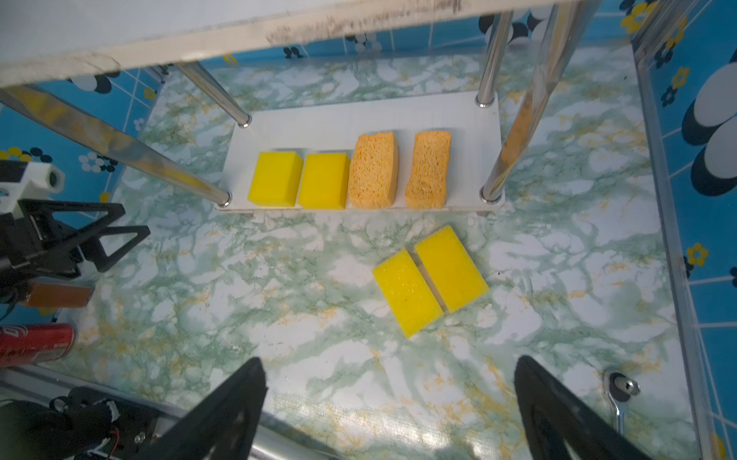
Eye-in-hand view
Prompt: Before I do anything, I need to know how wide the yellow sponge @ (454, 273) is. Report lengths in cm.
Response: 6.8

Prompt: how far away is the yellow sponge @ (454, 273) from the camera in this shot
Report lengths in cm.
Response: 40.1

